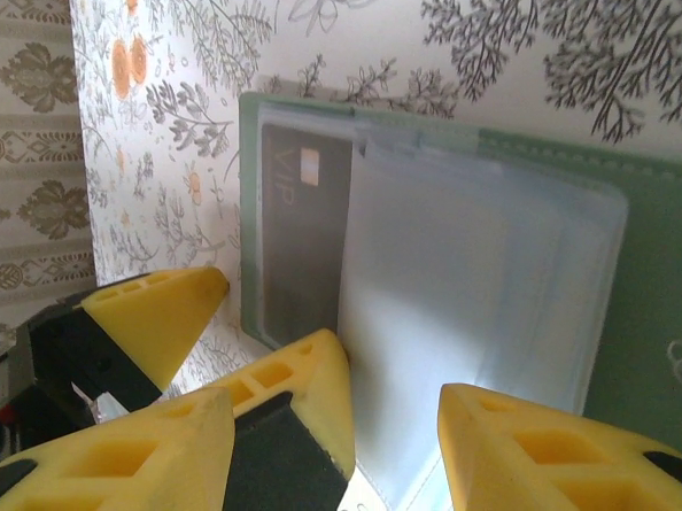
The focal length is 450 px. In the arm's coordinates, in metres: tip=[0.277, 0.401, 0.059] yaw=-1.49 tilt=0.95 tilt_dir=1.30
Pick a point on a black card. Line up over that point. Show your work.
Black card: at (305, 175)
Spot straight below the gripper: (445, 359)
Error right in the image ≈ -0.060 m
Error up in the image ≈ 0.047 m
Image right, in the arm's axes = (cos(yaw), sin(yaw)) = (cos(-1.49), sin(-1.49)) = (0.081, -0.997)
Image up, in the arm's axes = (-sin(yaw), cos(yaw)) = (0.997, 0.081)
Move = error right × image right + error up × image up = -0.060 × (0.081, -0.997) + 0.047 × (0.997, 0.081) = (0.042, 0.064) m
Goal = tip + move = (0.277, 0.401) + (0.042, 0.064) = (0.319, 0.465) m
Length of the move = √(0.042² + 0.064²) = 0.077 m
Lined up to begin with (within 0.02 m)? 0.077 ≥ 0.02, so no
